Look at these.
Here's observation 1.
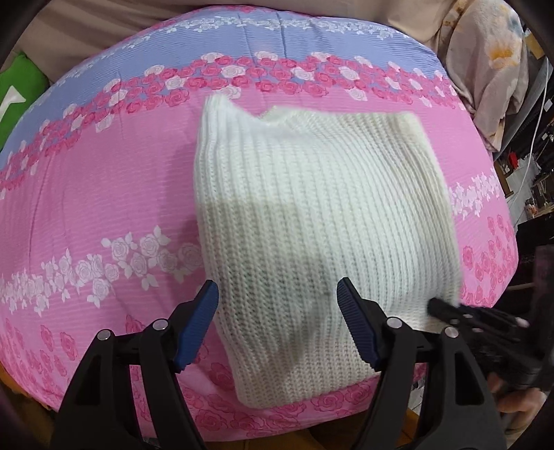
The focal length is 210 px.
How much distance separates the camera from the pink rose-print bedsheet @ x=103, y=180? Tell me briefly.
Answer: Estimated at 188 mm.
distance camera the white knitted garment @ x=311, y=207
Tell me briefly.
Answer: Roughly 134 mm from the viewpoint.
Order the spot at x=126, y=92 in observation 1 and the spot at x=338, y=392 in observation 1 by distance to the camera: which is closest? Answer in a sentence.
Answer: It looks like the spot at x=338, y=392 in observation 1 is nearer.
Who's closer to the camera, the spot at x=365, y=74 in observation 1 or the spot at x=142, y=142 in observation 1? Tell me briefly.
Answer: Going with the spot at x=142, y=142 in observation 1.
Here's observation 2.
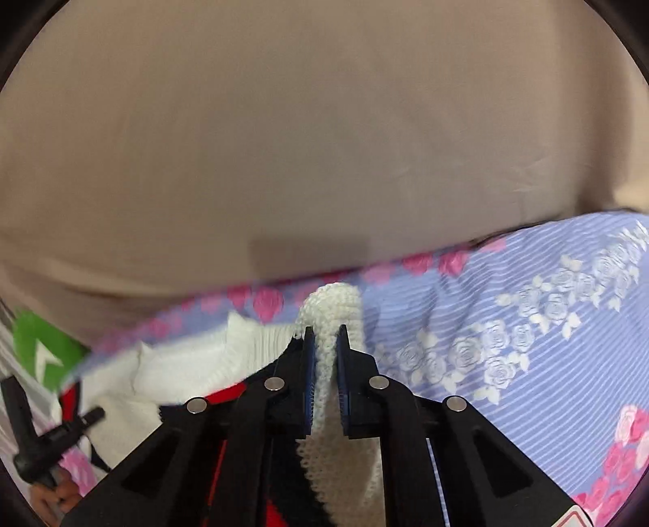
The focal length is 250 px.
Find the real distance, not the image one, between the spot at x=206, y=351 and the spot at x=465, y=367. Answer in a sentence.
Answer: I get 266 mm.
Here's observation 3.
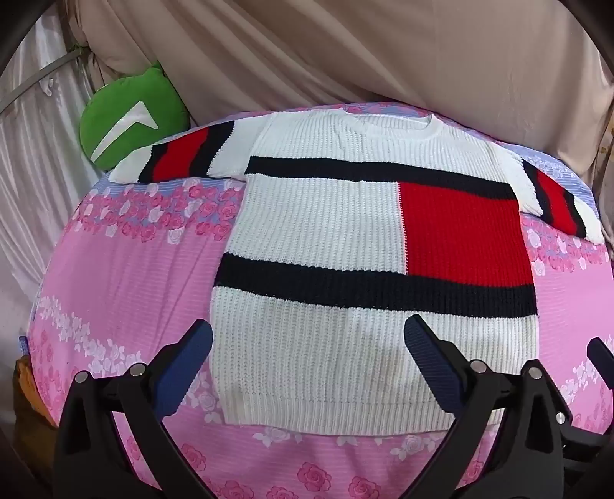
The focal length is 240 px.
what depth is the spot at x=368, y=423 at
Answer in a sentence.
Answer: It's roughly 177 mm from the lens.
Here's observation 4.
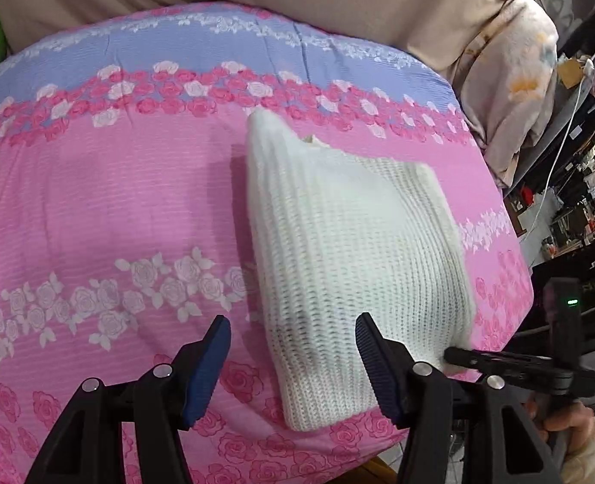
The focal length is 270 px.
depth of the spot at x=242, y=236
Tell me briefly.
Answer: Roughly 237 mm.
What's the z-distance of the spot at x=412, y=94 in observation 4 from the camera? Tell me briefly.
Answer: Roughly 502 mm.
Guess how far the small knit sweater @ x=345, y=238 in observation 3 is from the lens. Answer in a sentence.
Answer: That's 288 mm.
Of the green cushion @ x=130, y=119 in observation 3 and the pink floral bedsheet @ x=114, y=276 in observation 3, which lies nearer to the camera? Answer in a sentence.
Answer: The pink floral bedsheet is closer.
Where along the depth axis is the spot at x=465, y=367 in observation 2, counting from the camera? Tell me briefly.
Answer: Maybe 162 mm.
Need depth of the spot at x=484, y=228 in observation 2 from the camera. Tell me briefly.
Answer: 213 mm, roughly.
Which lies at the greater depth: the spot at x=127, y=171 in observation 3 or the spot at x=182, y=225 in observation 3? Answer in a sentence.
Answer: The spot at x=127, y=171 in observation 3 is the more distant one.
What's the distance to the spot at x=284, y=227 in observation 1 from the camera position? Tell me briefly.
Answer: 129 mm or so.
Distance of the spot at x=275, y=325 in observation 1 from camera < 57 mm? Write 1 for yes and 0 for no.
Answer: 0
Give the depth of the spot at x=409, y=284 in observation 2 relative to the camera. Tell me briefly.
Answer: Looks like 215 mm.
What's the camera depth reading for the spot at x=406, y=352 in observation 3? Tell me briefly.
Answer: Roughly 212 mm from the viewpoint.
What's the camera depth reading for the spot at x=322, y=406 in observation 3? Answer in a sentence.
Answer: The depth is 191 mm.
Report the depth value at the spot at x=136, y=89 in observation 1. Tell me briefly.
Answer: Around 225 mm.
